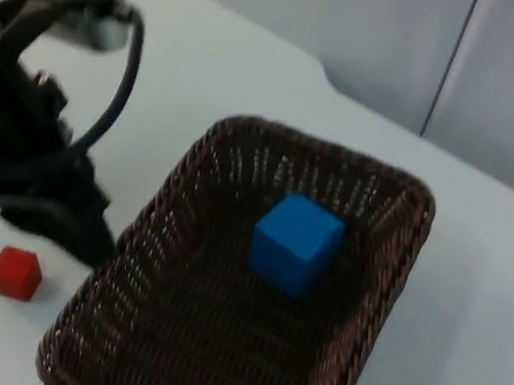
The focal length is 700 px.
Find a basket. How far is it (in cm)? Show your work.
Location: (79, 334)
Opposite edges: (121, 235), (367, 357)
Span in pixels = sqrt((367 - 121)**2 + (357 - 235)**2) = 275 px
Physical span ~ 19.4 cm
Distance from the camera = focal length * physical span / span in pixels = 700 * 19.4 / 275 = 49.4 cm
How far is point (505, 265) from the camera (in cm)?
59.2
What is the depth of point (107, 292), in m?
0.50
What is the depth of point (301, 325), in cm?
53.8
